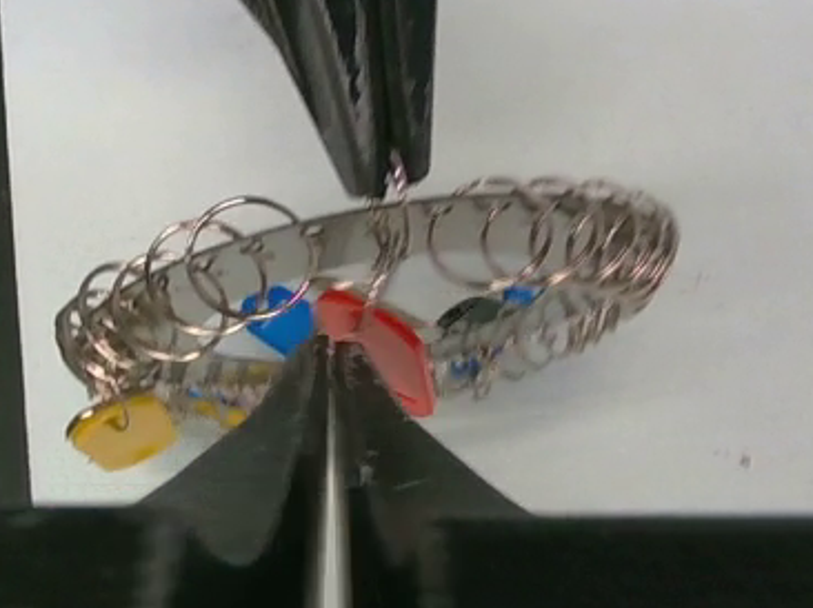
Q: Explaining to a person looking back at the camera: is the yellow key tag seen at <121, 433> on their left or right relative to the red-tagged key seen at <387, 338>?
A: right
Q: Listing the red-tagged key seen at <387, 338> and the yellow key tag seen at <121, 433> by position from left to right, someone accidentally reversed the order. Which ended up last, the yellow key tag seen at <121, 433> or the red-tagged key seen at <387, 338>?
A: the yellow key tag
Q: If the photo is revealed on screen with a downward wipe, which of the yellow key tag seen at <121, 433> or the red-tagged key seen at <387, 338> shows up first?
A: the red-tagged key
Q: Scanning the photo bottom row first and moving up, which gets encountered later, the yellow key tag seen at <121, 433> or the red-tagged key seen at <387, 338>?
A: the red-tagged key
